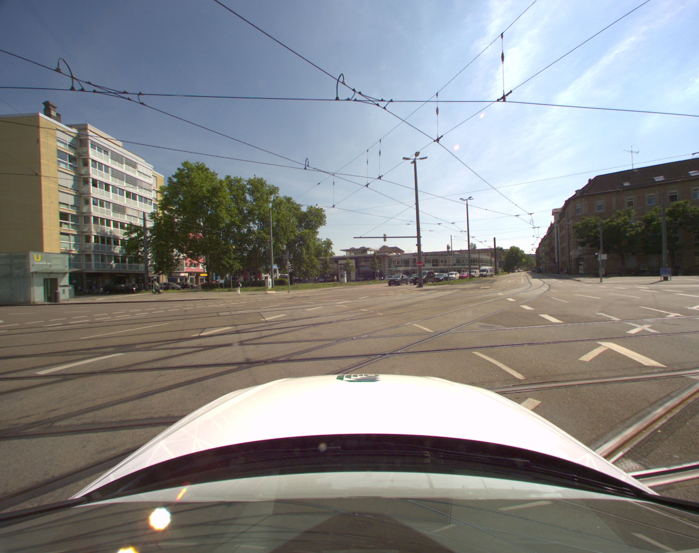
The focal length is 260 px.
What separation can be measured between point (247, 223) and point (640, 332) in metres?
51.6

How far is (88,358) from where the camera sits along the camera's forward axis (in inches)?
222

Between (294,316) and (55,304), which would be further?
(55,304)

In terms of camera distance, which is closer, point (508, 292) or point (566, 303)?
point (566, 303)

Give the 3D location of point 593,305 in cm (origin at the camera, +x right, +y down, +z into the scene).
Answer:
(946, 119, 1033)

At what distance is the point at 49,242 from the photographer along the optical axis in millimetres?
33323

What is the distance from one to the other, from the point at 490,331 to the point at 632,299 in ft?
33.9

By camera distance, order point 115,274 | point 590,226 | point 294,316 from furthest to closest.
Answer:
point 590,226, point 115,274, point 294,316

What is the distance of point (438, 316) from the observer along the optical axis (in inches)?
362

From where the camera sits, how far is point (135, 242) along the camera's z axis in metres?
36.1

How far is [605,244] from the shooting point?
44.7m

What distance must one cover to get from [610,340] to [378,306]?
8.72 metres

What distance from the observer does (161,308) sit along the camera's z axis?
1578cm

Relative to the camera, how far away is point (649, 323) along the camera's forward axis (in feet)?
22.9

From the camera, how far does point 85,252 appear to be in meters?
37.5

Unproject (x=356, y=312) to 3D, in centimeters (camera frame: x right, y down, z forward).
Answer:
(11, 157, 1105)

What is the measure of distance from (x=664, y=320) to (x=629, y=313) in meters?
1.19

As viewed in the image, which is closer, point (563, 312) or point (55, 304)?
point (563, 312)

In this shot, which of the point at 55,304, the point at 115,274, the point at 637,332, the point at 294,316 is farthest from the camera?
the point at 115,274

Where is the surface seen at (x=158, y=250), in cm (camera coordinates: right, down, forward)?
(-2699, -333, 3607)

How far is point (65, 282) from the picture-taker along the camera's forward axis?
77.4ft

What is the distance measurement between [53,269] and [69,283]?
174 centimetres

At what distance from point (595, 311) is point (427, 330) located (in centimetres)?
676
